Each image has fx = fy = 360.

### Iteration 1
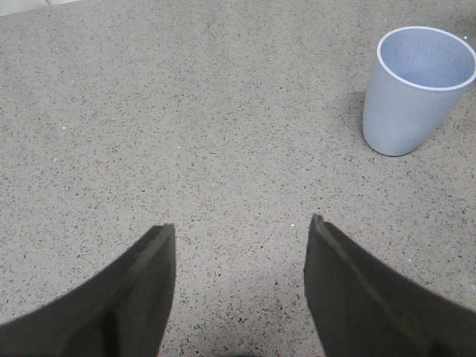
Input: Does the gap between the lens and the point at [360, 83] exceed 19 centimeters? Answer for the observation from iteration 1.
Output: yes

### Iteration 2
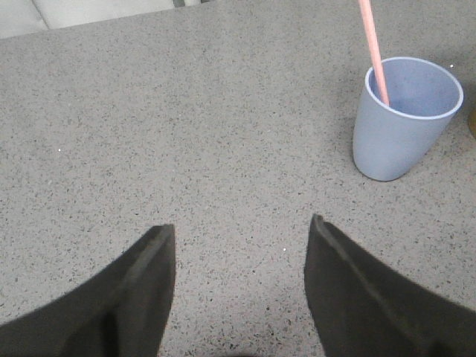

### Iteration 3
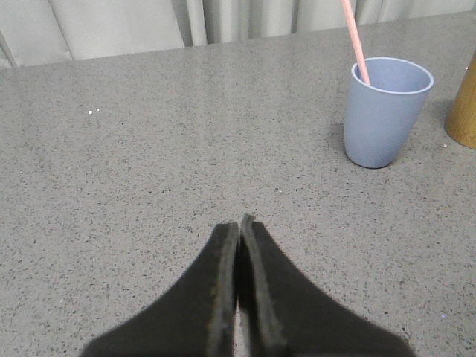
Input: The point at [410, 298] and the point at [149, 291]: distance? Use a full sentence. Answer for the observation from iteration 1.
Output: The real-world distance between the point at [410, 298] and the point at [149, 291] is approximately 5.9 centimeters.
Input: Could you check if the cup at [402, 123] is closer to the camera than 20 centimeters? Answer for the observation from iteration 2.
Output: no
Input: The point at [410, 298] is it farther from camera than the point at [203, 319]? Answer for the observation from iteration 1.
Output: no
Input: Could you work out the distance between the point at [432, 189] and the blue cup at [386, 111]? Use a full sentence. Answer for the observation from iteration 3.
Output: Between the point at [432, 189] and the blue cup at [386, 111], the distance is 10.7 centimeters.
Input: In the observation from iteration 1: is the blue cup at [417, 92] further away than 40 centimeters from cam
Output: no
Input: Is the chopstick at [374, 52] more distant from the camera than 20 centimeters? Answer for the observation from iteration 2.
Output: yes
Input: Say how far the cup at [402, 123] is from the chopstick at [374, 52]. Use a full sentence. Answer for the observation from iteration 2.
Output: The actual distance between the cup at [402, 123] and the chopstick at [374, 52] is close to 6.6 centimeters.
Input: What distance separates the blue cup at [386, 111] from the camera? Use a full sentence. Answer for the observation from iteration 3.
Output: The image puts the blue cup at [386, 111] at a depth of 35.7 centimeters.
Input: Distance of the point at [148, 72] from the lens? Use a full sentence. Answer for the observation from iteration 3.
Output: The image puts the point at [148, 72] at a depth of 60.6 centimeters.
